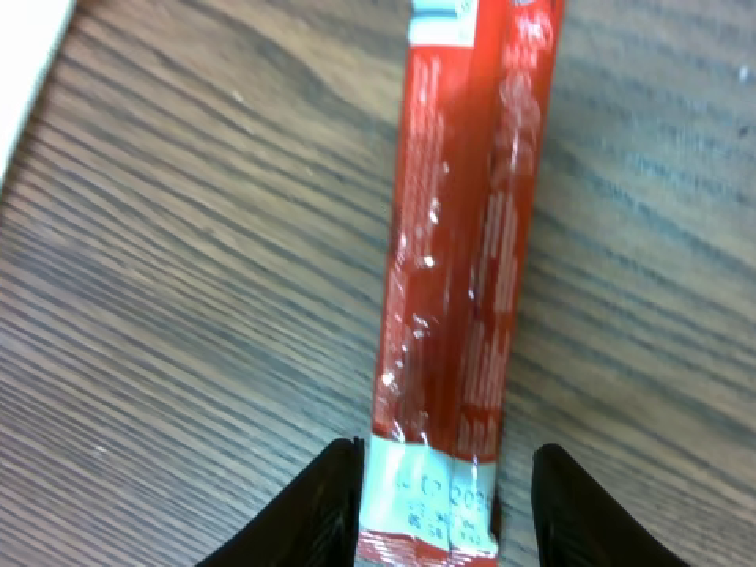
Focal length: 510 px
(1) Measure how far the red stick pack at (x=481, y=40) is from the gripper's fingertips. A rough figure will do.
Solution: Approximately 3 inches.
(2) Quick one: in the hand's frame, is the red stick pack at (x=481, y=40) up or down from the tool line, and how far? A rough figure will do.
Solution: Up by 3 inches.
